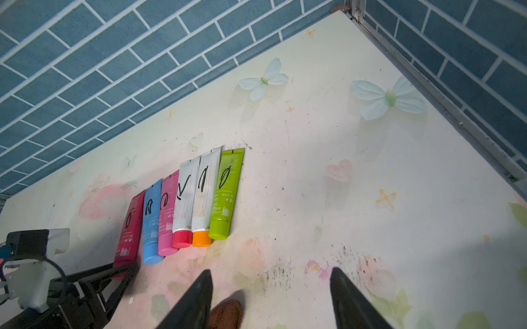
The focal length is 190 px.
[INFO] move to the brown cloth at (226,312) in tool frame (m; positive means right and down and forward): [-0.052, 0.183, 0.078]
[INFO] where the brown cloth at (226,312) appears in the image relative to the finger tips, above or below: below
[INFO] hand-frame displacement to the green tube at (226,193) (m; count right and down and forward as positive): [-0.065, 0.082, 0.193]
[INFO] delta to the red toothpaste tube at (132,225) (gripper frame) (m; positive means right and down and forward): [-0.253, 0.159, 0.205]
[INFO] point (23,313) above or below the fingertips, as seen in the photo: below
